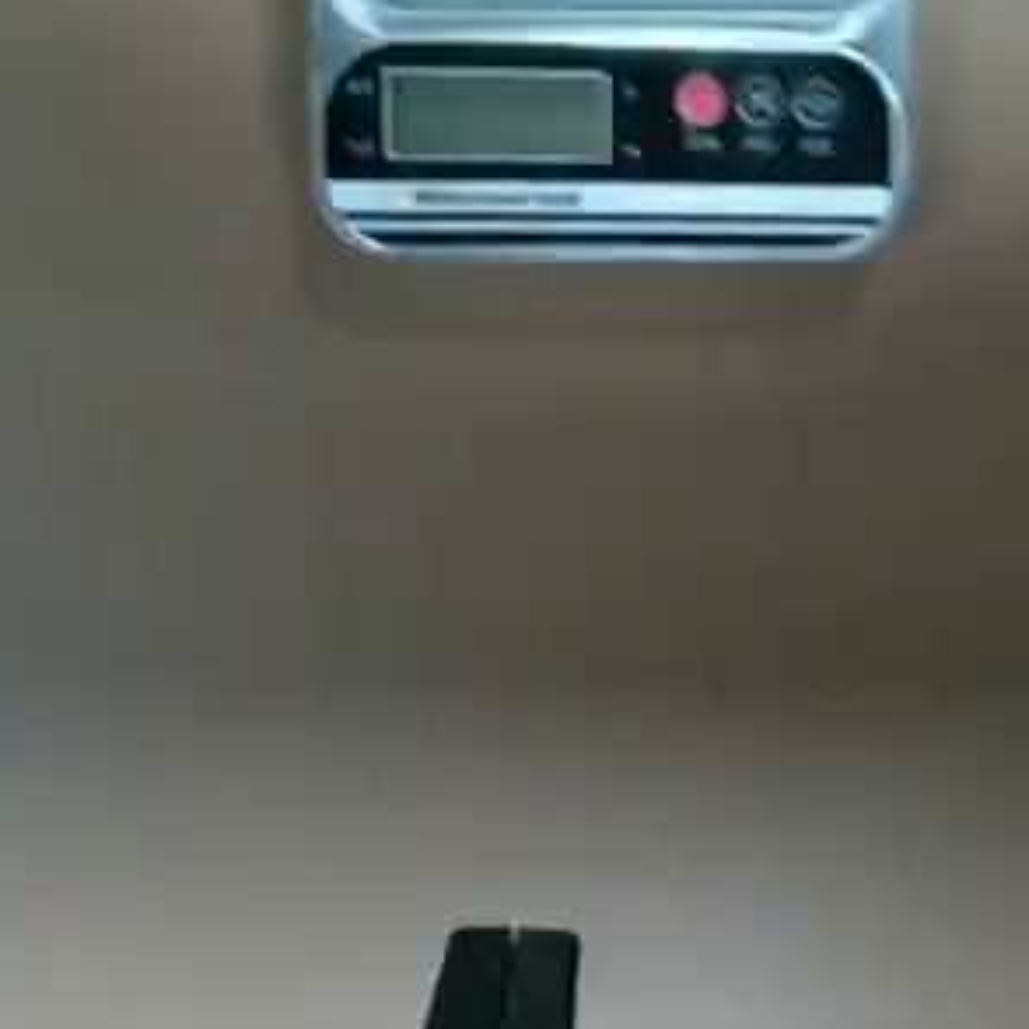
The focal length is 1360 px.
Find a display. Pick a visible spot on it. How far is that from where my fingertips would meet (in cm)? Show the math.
Where the fingertips would meet: at (518, 1002), depth ≈ 15.6 cm
Display: at (439, 113), depth ≈ 33.2 cm
Ahead = object depth − fingertip depth = 33.2 − 15.6 = 17.6 cm
Right of the fingertips ≈ -2.9 cm
Down from the fingertips ≈ -16.0 cm
Straight-line distance = √(ahead² + right² + down²) = √(17.6² + (-2.9)² + (-16.0)²) = 24.0 cm
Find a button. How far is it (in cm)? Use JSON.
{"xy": [820, 103], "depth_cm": 34.0}
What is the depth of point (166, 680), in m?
0.359
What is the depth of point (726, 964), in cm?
38.2
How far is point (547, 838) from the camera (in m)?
0.373
